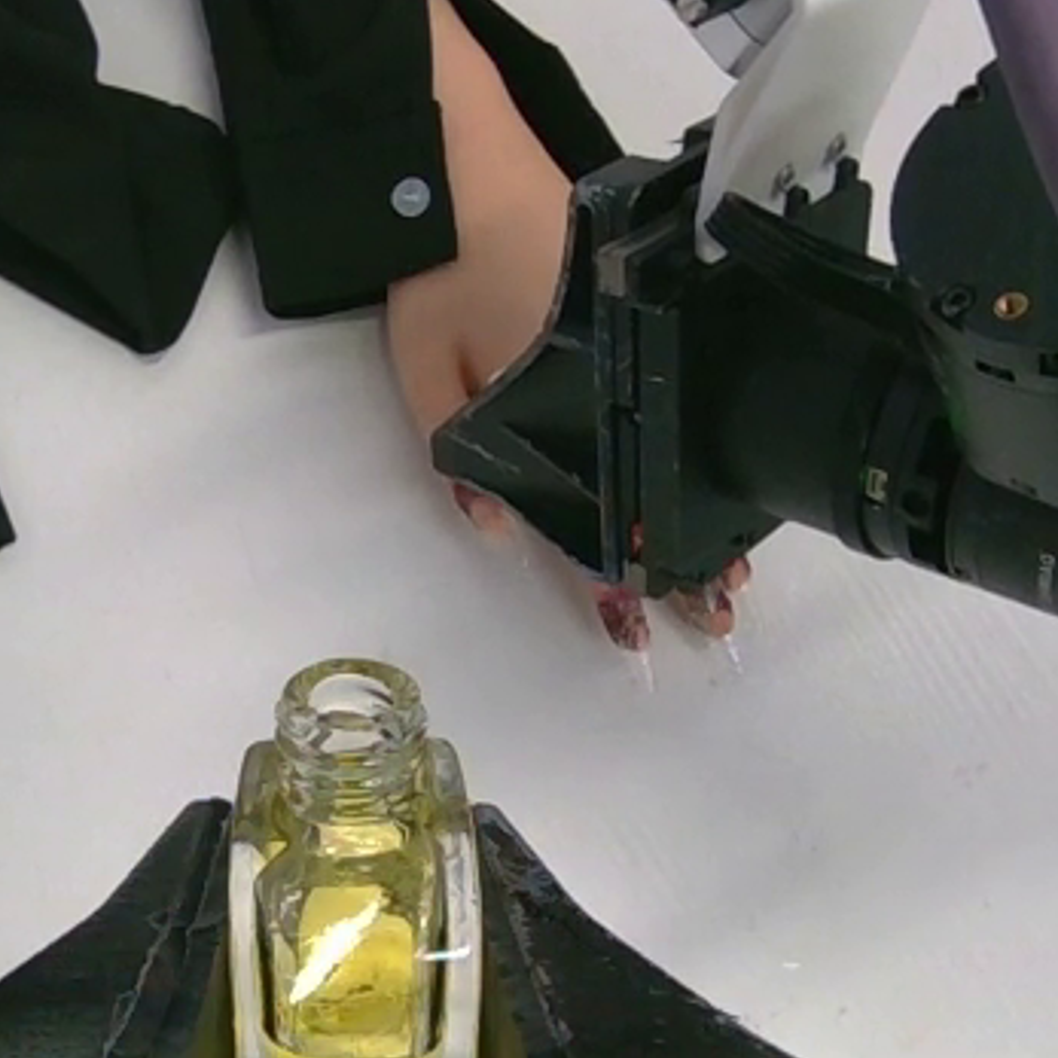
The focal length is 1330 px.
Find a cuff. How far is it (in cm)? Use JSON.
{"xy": [352, 221], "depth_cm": 40.6}
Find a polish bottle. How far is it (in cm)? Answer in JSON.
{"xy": [352, 824], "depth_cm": 11.6}
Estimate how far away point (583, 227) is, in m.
0.280
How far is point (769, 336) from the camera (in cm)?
27.3
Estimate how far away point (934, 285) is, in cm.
19.8
